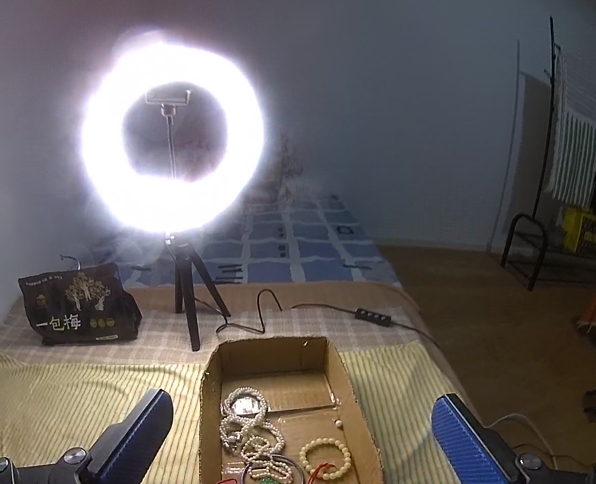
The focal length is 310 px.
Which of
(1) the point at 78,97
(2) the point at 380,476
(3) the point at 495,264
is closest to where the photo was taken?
(2) the point at 380,476

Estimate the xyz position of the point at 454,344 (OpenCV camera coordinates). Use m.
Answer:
(0.592, 0.364, 1.025)

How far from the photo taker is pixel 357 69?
1527mm

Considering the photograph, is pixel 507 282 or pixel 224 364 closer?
pixel 224 364

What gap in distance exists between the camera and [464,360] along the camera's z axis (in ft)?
3.09

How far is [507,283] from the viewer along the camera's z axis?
4.939 ft

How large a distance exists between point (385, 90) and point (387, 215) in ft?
2.47

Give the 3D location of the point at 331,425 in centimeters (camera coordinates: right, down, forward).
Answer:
(4.4, 23.2, 34.9)

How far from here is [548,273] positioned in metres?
1.61

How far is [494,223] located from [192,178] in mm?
2086

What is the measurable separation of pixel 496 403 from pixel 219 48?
199.7 cm

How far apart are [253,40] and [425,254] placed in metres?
1.59

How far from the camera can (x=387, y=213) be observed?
6.046 feet

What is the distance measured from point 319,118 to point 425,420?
1.57 m

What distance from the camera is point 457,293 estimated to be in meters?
1.39

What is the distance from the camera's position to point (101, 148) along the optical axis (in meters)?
0.40

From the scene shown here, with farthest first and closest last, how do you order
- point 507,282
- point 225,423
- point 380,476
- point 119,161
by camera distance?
point 507,282
point 119,161
point 225,423
point 380,476

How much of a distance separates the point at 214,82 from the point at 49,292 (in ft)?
1.51

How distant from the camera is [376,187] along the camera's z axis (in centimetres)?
178.4

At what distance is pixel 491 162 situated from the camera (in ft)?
5.67

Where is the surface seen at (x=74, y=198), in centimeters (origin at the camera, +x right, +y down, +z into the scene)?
(-76.6, -19.0, 88.1)

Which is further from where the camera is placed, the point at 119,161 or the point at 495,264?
the point at 495,264

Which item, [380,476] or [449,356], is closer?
[380,476]
